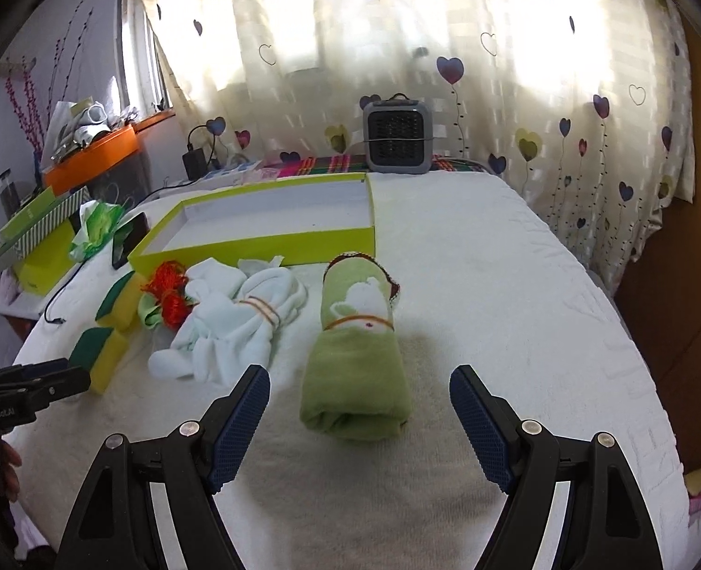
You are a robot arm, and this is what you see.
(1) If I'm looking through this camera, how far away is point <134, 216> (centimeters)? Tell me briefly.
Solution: About 45.5 cm from the camera.
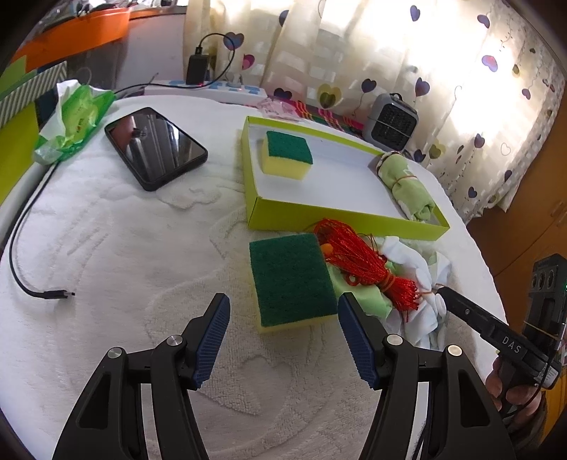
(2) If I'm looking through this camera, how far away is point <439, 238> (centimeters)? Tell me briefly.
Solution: About 28.2 cm from the camera.
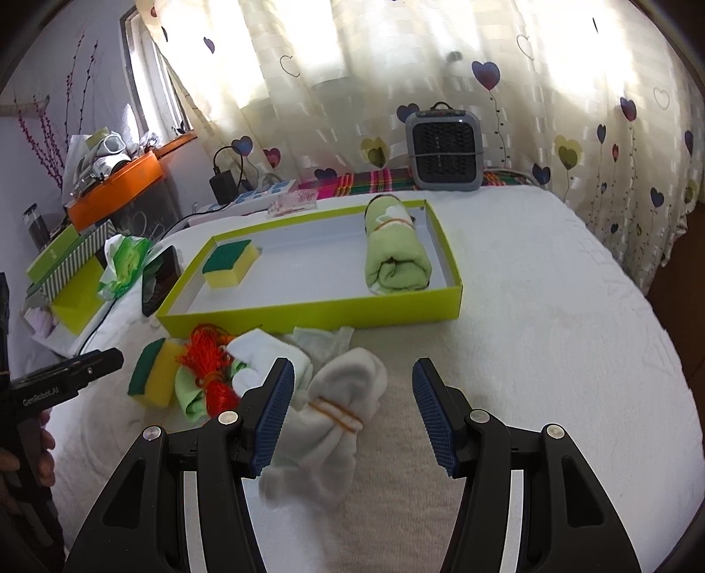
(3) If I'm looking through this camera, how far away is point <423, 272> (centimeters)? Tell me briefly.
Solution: About 20.0 cm from the camera.
